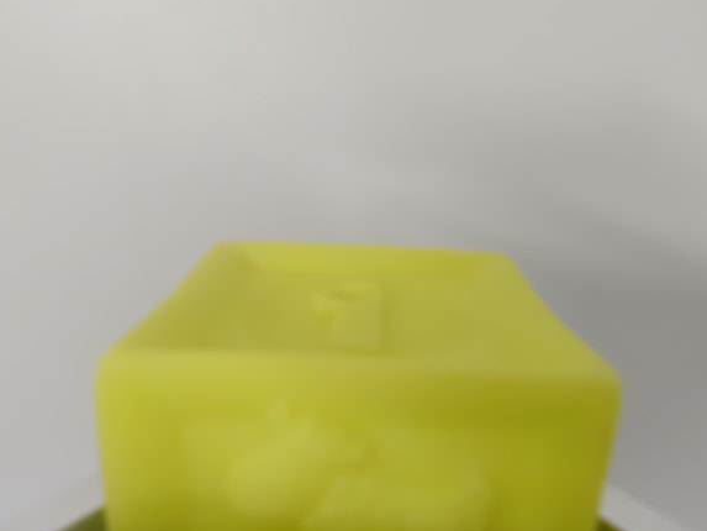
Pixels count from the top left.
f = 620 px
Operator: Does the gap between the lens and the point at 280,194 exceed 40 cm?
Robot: No
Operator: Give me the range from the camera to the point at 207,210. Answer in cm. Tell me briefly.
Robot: The estimated depth of the point at 207,210 from the camera is 26.3 cm.
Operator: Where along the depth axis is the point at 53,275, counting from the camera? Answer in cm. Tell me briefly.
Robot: The point at 53,275 lies at roughly 27.0 cm from the camera.
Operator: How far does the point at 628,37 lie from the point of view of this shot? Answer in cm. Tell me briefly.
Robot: The camera sees the point at 628,37 at a depth of 23.9 cm.
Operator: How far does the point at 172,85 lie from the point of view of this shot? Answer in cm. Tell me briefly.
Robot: The range from the camera to the point at 172,85 is 24.9 cm.
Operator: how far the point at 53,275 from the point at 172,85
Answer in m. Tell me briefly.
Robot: Measured in 3D, the distance from the point at 53,275 to the point at 172,85 is 0.097 m.
